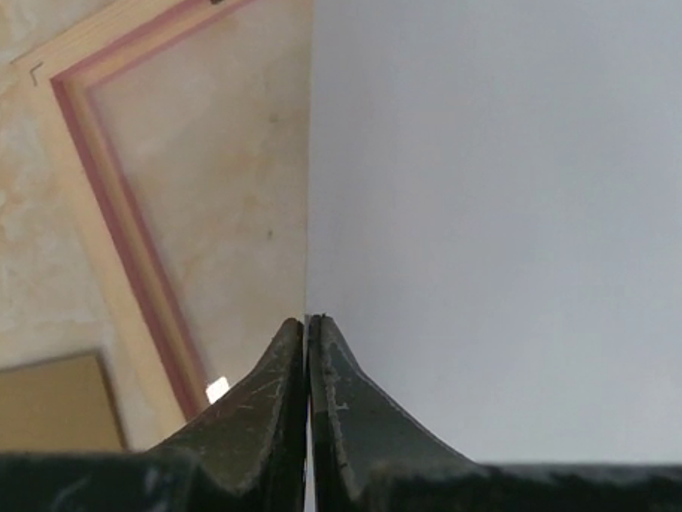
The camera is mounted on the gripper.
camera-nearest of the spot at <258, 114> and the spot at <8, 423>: The spot at <258, 114>
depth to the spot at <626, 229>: 8.9 in
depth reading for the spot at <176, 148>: 10.8 in
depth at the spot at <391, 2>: 9.4 in
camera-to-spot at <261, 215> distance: 10.6 in
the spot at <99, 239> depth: 10.6 in
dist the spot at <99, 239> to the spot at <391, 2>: 6.0 in
